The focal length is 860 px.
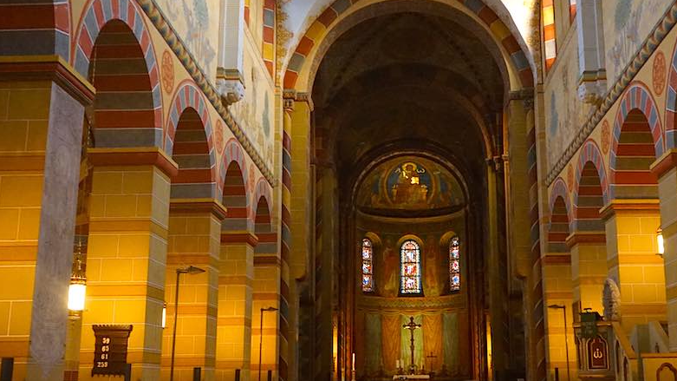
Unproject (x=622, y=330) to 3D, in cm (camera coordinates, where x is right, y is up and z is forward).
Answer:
(401, -197, 1185)

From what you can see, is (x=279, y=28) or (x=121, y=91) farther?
(x=279, y=28)

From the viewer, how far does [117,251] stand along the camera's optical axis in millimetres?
9846

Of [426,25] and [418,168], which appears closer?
[426,25]

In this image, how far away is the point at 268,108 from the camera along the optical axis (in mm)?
17844

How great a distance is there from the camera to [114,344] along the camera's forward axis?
9.60 metres

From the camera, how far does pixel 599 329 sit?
12423 millimetres

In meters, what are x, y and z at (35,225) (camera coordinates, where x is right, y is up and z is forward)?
(-2.45, -0.28, 7.16)

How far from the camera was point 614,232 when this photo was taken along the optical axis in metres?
12.5

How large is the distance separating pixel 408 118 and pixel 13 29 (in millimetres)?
23667

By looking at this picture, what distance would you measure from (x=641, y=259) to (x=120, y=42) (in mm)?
7782

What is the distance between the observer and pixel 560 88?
1639cm

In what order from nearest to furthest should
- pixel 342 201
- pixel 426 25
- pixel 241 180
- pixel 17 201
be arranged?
pixel 17 201 < pixel 241 180 < pixel 426 25 < pixel 342 201

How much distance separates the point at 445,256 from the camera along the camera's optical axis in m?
35.5

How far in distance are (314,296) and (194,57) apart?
11643 mm

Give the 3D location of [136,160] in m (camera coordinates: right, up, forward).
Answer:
(-2.31, 0.34, 10.05)

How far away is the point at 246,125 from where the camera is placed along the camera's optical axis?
15.4 metres

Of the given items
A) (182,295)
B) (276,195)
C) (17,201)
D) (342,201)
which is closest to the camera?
(17,201)

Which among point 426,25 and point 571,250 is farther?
point 426,25

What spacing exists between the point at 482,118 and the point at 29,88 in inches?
754

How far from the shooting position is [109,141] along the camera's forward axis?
10.1 meters

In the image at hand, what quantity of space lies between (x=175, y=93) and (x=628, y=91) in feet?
20.0

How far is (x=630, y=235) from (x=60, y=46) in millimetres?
8429
